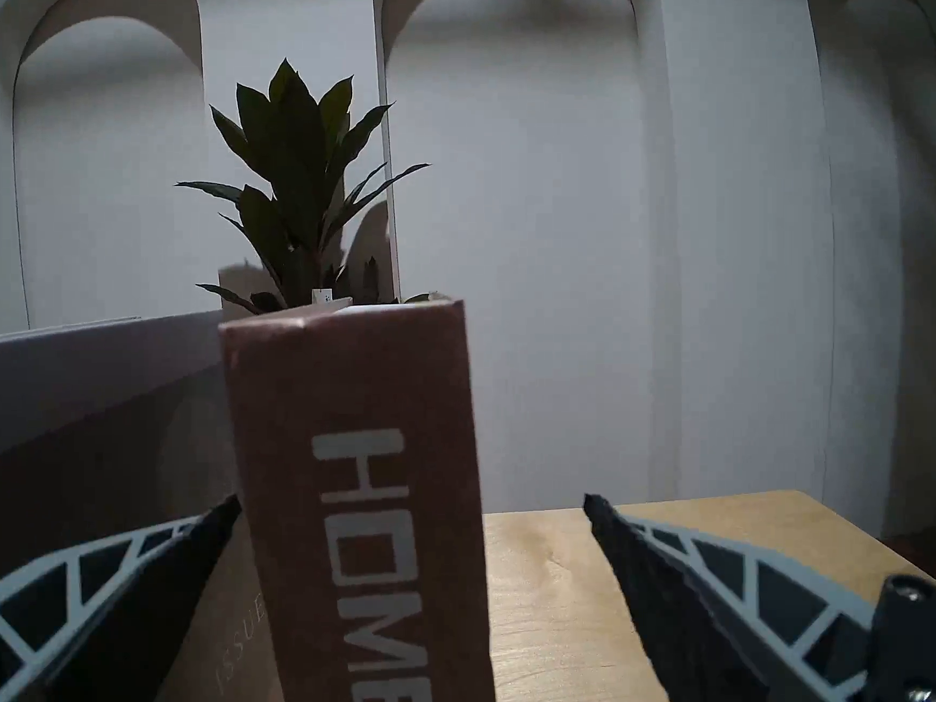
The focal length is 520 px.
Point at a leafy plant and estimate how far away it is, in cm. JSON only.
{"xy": [295, 137], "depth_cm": 109.5}
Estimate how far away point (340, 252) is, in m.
1.426
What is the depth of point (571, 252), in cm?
159.1
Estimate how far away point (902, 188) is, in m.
1.512
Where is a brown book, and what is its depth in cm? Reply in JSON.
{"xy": [353, 427], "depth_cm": 8.4}
